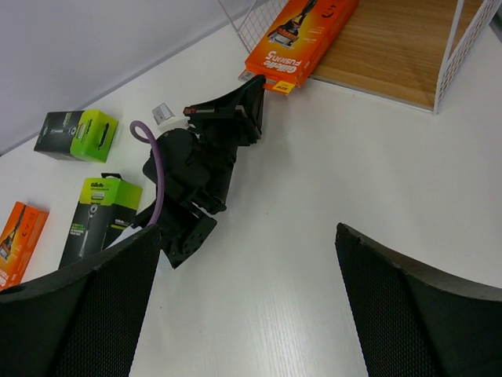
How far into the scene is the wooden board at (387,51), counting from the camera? Around 42.8 centimeters.
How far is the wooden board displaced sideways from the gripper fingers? Just about 19.9 centimeters right.
